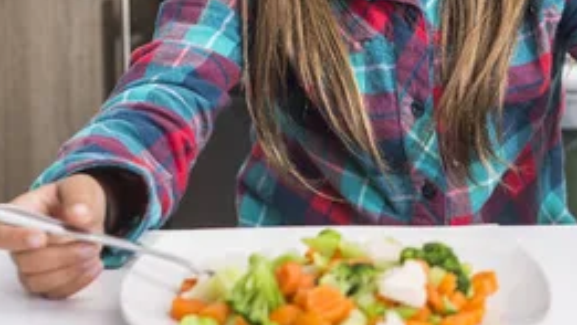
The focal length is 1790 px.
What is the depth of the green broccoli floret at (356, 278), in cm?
105.2
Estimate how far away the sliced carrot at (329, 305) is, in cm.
101.2
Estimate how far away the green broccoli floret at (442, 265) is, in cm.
108.4
